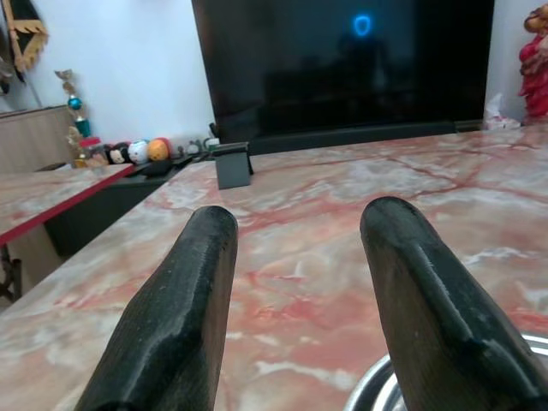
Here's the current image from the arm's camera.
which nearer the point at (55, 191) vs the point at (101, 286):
the point at (101, 286)
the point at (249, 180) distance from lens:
0.684 metres
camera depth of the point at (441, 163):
0.631 metres
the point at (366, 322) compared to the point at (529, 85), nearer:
the point at (366, 322)
